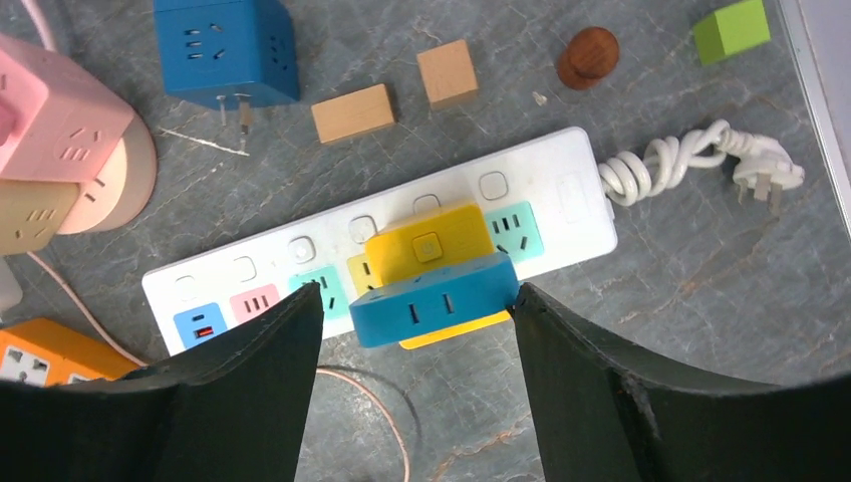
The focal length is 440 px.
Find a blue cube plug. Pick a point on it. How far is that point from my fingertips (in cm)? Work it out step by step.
Where the fingertips would meet: pixel (418, 291), depth ≈ 15.0 cm
Blue cube plug: pixel (226, 39), depth ≈ 23.3 cm
Ahead = object depth - fingertip depth = 23.3 - 15.0 = 8.3 cm
Right of the fingertips ≈ -10.5 cm
Down from the fingertips ≈ -12.6 cm
Total distance = sqrt(ahead^2 + right^2 + down^2) = sqrt(8.3^2 + (-10.5)^2 + (-12.6)^2) = 18.4 cm
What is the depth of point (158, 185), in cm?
30.9
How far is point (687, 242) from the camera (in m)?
0.283
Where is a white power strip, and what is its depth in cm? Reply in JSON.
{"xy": [542, 173], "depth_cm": 25.6}
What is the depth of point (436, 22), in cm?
27.9
